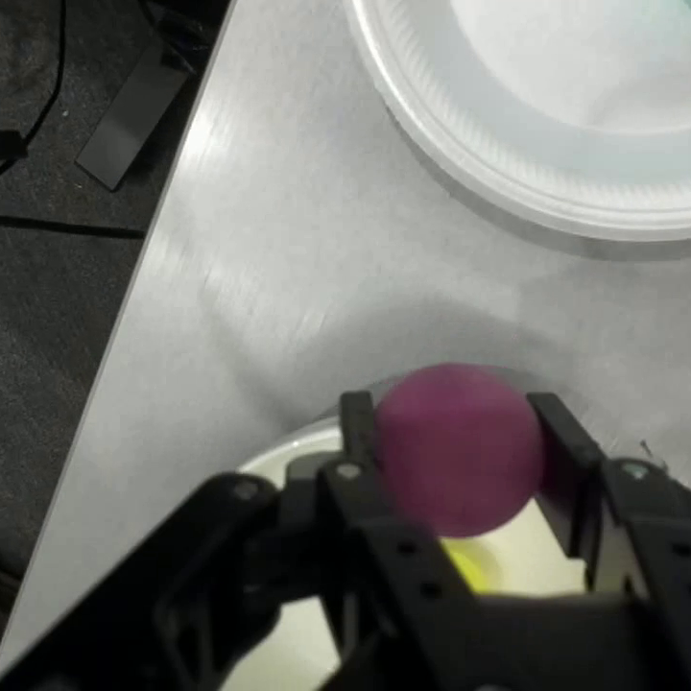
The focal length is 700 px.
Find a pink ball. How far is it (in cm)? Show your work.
Position in the image: (459, 433)
Endpoints: (439, 364), (481, 533)
Apparent span = √((481 − 439)² + (533 − 364)²) = 174 px
True span ≈ 4.0 cm
Depth = focal length × true span / apparent span = 700 × 4.0 / 174 = 16.1 cm
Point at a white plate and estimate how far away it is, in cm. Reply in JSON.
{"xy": [638, 118], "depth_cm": 26.7}
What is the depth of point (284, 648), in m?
0.322
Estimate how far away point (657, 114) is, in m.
0.266
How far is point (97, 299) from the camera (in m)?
1.179
